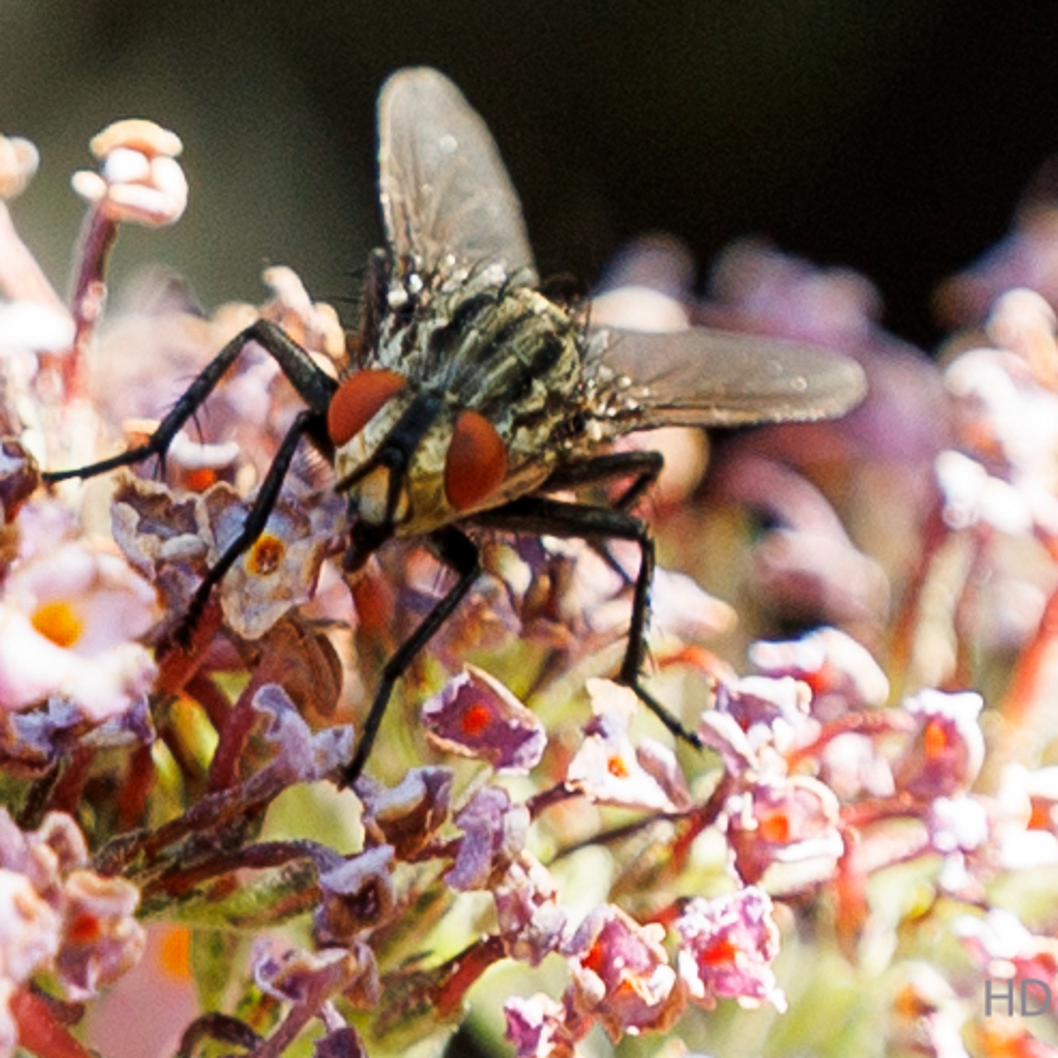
From the camera's point of view, is the fly near (490,385) more than 8.2 cm away?
1: Yes
2: No
-> 2
What's the range from the camera to the spot at pixel (481,359)?
1: 5.3 cm
2: 14.9 cm
3: 8.9 cm
-> 1
What distance is there between the spot at pixel (419,812) and the spot at pixel (923,410)?
1: 3.2 cm
2: 1.7 cm
-> 1
Is the spot at pixel (419,812) at a shallower depth than the spot at pixel (923,410)?
1: Yes
2: No
-> 1
Please estimate how far the spot at pixel (462,185) lies from the spot at pixel (481,359). Use cm.
-> 1.0 cm
